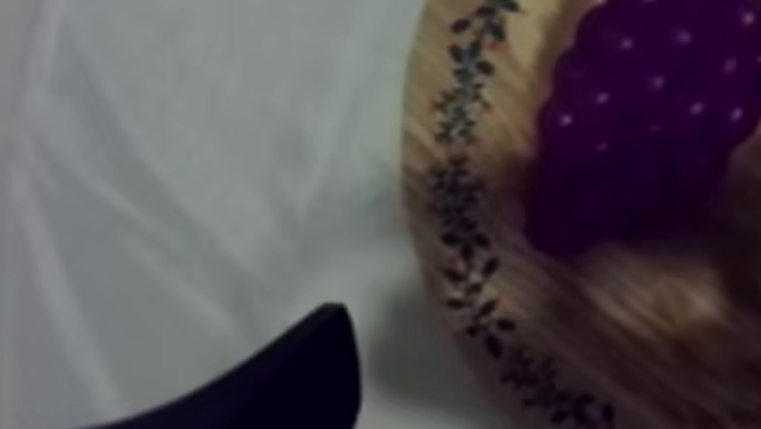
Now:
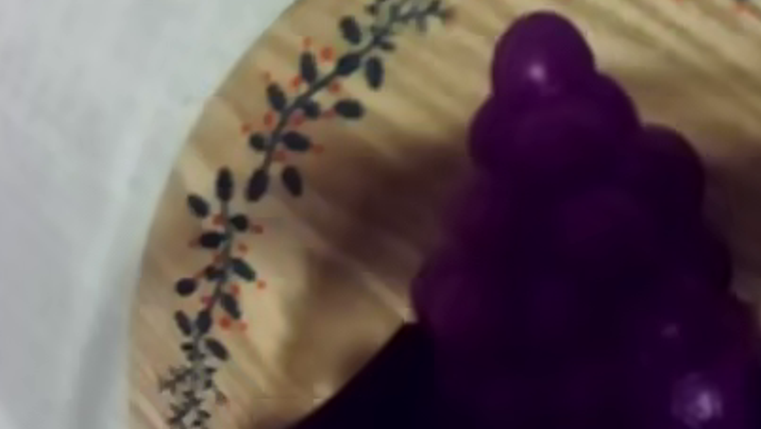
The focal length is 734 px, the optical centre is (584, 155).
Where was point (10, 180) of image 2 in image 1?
[266, 0]
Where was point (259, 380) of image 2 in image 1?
[520, 85]
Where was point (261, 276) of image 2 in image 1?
[524, 7]
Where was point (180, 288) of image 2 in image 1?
[455, 27]
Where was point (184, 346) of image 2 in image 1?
[456, 72]
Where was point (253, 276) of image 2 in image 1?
[518, 8]
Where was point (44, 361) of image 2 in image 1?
[294, 143]
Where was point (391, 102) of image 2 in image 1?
out of view
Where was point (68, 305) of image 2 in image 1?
[327, 85]
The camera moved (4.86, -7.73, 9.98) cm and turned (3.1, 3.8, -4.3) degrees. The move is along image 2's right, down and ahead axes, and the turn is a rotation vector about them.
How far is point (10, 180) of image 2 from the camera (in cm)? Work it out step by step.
Match in image 1: (266, 0)
Lens distortion: too large to triangulate
Depth by eye ≈ 21.0 cm
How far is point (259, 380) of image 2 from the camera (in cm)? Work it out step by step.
Match in image 1: (520, 85)
Lens distortion: too large to triangulate
Depth by eye ≈ 18.2 cm
